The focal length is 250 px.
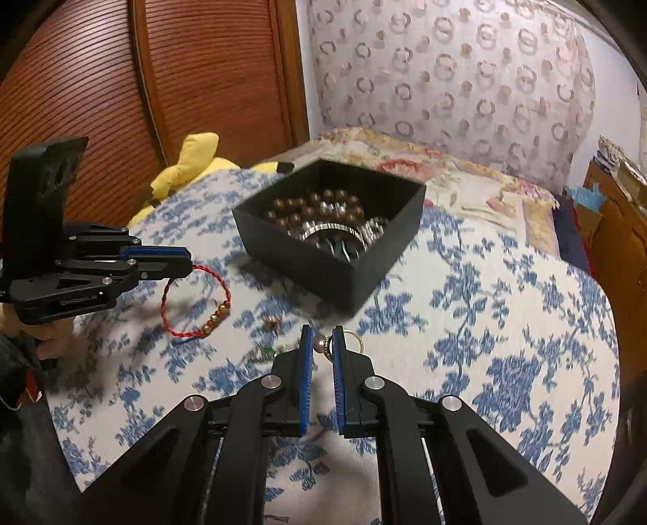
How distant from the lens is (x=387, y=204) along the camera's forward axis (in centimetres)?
24.2

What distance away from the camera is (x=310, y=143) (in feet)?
3.856

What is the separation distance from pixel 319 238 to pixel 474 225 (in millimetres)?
182

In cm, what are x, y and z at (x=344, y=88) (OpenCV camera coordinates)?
(18.5, -155.8, 168.2)

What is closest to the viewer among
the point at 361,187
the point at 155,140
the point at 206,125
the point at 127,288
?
the point at 127,288

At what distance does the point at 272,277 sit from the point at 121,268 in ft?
0.427

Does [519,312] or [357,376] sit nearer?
[357,376]

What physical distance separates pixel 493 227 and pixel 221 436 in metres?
0.891

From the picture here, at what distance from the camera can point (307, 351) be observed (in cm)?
9.9

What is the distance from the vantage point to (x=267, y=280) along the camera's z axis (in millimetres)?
218

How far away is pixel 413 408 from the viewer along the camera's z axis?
0.213 feet

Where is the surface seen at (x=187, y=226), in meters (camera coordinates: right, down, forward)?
(-0.185, -0.063, 0.301)

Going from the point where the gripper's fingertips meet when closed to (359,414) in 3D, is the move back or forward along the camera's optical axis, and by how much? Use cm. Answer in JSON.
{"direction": "back", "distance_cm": 6.1}

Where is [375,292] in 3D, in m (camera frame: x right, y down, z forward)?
(0.043, 0.016, 0.199)

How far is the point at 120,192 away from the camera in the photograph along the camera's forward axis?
24.23 inches

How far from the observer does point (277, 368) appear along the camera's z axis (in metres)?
0.090

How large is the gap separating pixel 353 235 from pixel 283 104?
124.1 cm

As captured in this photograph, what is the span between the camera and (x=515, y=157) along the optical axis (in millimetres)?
1300

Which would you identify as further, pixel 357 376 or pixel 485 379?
pixel 485 379

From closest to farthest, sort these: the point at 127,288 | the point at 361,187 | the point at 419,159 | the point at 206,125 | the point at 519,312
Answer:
the point at 127,288, the point at 519,312, the point at 361,187, the point at 206,125, the point at 419,159

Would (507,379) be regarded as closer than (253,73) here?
Yes

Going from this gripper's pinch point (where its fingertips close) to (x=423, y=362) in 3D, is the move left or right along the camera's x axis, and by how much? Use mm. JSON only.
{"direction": "right", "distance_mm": 68}

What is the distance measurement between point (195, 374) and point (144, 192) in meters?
0.574

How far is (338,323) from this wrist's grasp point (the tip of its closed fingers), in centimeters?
5.4

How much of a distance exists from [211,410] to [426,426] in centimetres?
6.9

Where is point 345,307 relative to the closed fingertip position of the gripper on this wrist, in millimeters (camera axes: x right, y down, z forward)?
(16, -11, 52)

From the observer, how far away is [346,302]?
17.5 centimetres
